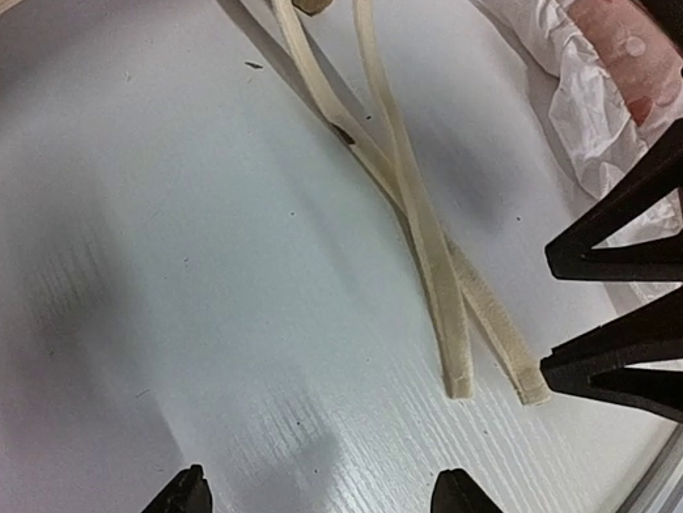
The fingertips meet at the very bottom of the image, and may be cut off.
the fuzzy cream strap seen at <395, 174> offset from gripper (L/R):
2.9 cm right
axial distance tip to the fuzzy cream strap seen at <395, 174>:
12.1 cm
vertical gripper jog to the fuzzy cream strap seen at <395, 174> in wrist frame:
4.4 cm up
